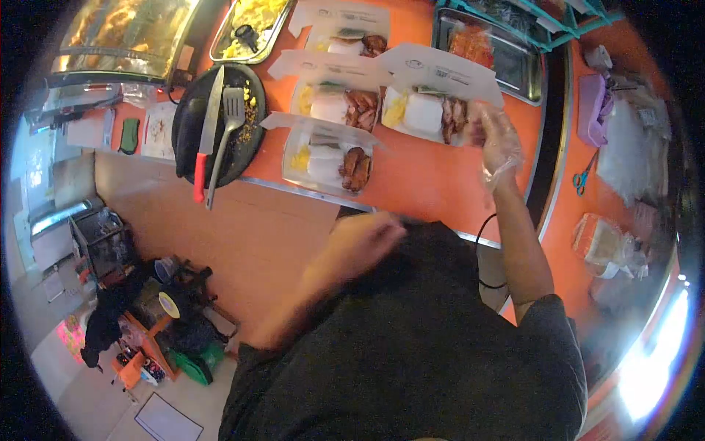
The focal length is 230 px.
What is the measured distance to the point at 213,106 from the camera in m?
0.43

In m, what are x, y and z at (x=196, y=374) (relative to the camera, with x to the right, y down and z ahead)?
(-1.714, 1.648, 1.645)

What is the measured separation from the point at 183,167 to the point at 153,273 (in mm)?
2338

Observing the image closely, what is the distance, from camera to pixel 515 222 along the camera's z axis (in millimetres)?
280

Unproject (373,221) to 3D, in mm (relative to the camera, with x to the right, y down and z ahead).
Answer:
(31, -5, 303)

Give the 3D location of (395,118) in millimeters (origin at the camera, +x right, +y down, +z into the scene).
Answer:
(99, -234, 449)

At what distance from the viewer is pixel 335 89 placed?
42.7cm

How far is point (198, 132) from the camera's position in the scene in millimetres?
452

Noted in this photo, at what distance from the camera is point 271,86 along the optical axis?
18.21 inches

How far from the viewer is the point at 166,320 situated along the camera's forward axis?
4.841ft

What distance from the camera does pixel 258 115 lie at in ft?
1.49

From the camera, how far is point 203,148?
0.47 meters

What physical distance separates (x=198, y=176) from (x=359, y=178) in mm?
419

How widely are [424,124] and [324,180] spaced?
255 millimetres

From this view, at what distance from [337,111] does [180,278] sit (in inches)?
86.43

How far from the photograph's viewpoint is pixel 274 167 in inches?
20.03

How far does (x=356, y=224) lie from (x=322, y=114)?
290mm
